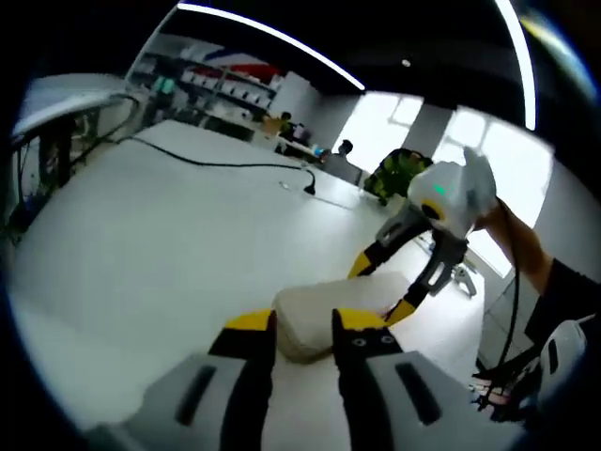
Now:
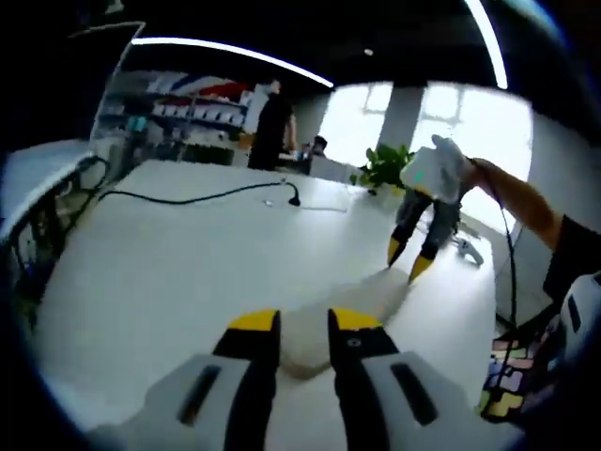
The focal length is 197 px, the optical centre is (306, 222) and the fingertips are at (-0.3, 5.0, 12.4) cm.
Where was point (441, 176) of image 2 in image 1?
[467, 196]
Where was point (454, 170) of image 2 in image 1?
[484, 194]
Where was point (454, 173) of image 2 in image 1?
[484, 197]
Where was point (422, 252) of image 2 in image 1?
[425, 269]
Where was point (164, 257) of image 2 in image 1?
[172, 209]
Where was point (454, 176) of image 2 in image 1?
[482, 200]
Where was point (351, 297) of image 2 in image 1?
[353, 292]
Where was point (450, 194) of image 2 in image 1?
[467, 220]
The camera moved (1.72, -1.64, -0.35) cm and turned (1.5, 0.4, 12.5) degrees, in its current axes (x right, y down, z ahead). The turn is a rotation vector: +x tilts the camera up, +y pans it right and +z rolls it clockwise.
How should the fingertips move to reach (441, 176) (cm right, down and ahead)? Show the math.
Match in image 1: (467, 196)
Lens distortion: too large to triangulate
Depth by eye ≈ 17.3 cm
Right of the camera ≈ 14.8 cm
Down from the camera ≈ -5.0 cm
Offset = (right, down, depth) − fingertips = (14.8, -5.0, 17.3) − (-0.3, 5.0, 12.4) = (15.1, -10.0, 4.9) cm
If I closed now, would that point be between the fingertips? no
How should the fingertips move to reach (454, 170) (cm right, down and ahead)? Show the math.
Match in image 1: (484, 194)
Lens distortion: too large to triangulate
Depth by eye ≈ 15.8 cm
Right of the camera ≈ 15.5 cm
Down from the camera ≈ -5.4 cm
Offset = (right, down, depth) − fingertips = (15.5, -5.4, 15.8) − (-0.3, 5.0, 12.4) = (15.8, -10.4, 3.4) cm
If I closed now, would that point be between the fingertips? no
